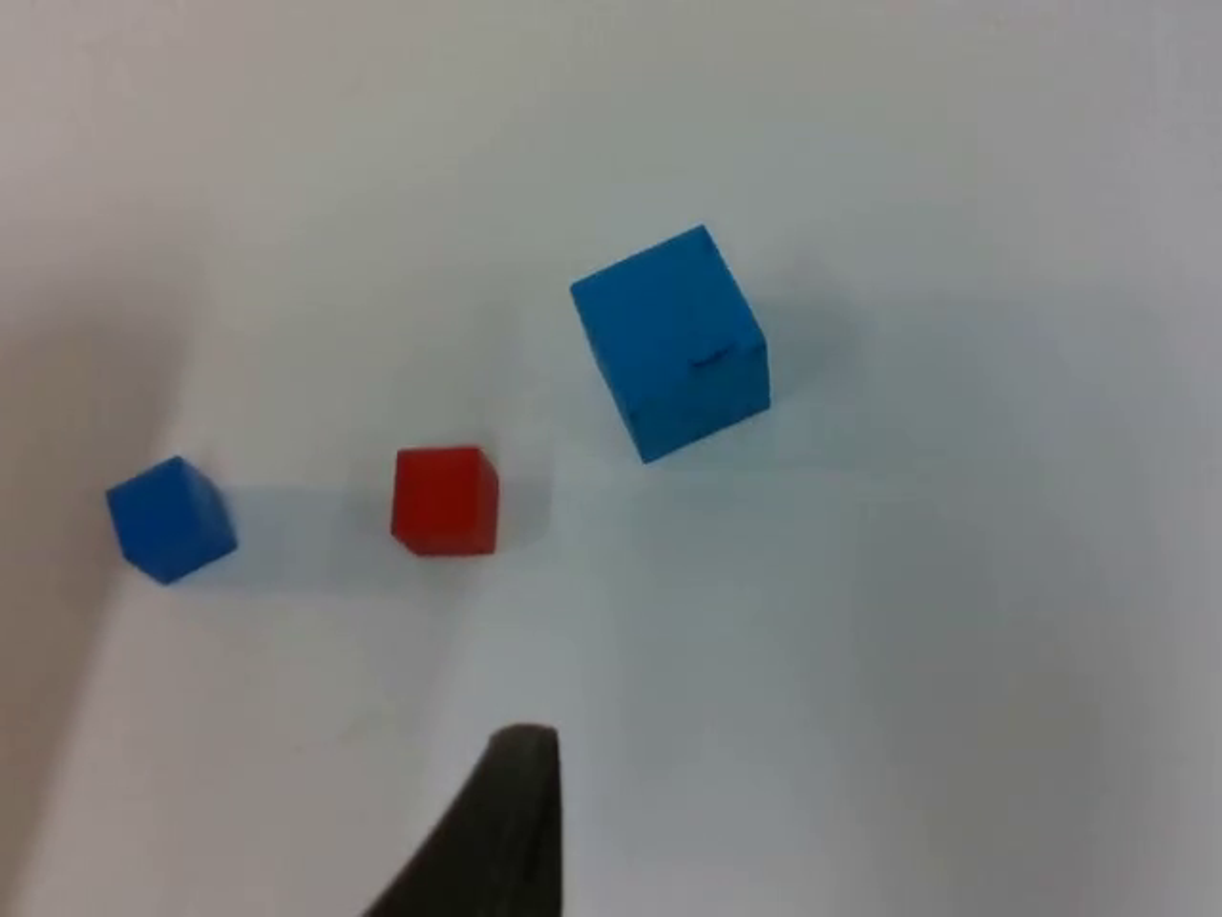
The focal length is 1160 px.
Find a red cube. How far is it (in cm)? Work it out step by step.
Position in the image: (443, 501)
Edges: (392, 501), (499, 501)
Span in pixels = 499 - 392 = 107 px
Physical span ≈ 3.7 cm
Distance = focal length * physical span / span in pixels = 1160 * 3.7 / 107 = 40.1 cm
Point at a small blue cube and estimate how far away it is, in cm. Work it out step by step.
Position in the image: (174, 522)
Edges: (120, 547), (222, 494)
Span in pixels = sqrt((222 - 120)^2 + (547 - 494)^2) = 115 px
Physical span ≈ 4.1 cm
Distance = focal length * physical span / span in pixels = 1160 * 4.1 / 115 = 41.4 cm
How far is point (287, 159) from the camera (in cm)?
49.0
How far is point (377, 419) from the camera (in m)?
0.433
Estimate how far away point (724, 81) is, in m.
0.471
